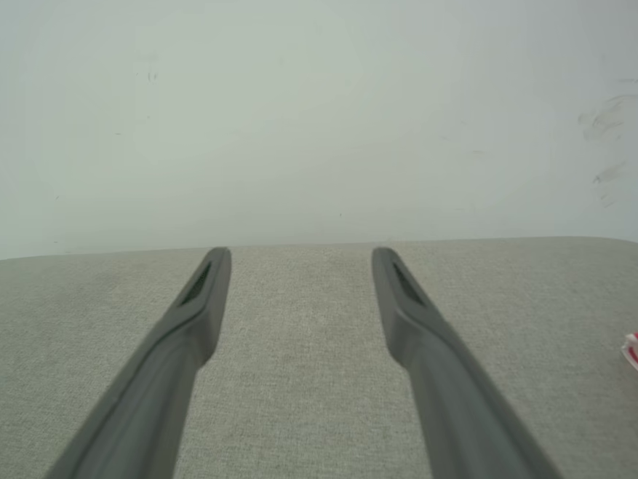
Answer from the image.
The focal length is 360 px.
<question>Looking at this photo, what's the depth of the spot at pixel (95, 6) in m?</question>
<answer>0.569 m</answer>
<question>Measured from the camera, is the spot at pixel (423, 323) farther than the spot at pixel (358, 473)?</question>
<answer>nope</answer>
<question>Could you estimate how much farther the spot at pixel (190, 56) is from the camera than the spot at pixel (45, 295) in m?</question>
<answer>0.156 m</answer>
